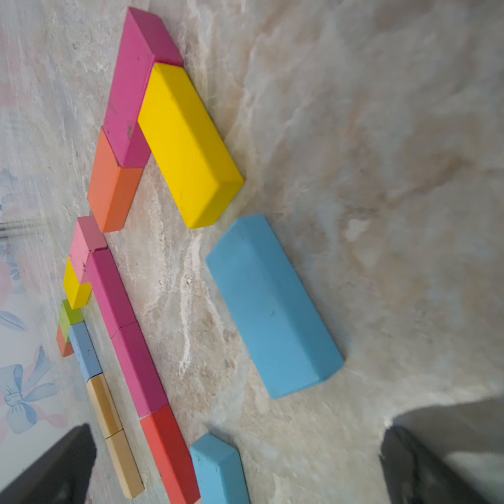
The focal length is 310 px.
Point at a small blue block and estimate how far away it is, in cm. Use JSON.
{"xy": [84, 349], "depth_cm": 34.1}
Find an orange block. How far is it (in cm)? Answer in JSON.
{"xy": [114, 181], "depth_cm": 17.8}
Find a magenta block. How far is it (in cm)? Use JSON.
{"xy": [148, 47], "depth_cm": 12.6}
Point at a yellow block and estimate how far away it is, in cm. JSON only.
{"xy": [203, 179], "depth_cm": 11.7}
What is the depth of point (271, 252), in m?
0.107
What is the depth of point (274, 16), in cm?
9.7
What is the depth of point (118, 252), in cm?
23.4
